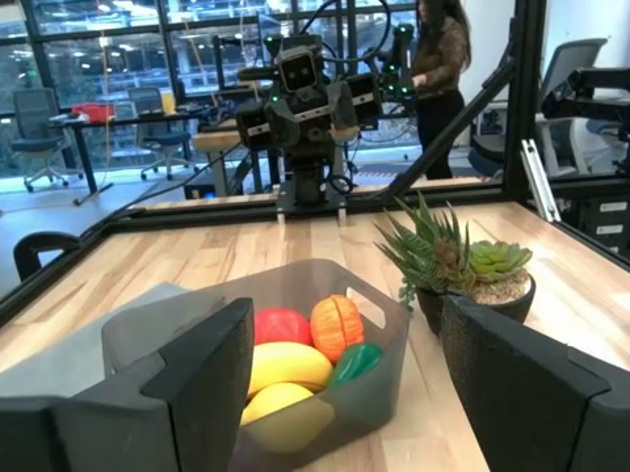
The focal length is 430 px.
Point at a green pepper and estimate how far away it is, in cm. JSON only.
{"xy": [362, 354], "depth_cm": 30.0}
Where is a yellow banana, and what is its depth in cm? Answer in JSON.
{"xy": [293, 362], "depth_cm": 29.8}
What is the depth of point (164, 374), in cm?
6.6
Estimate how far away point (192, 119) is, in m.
4.214
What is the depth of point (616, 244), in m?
0.764
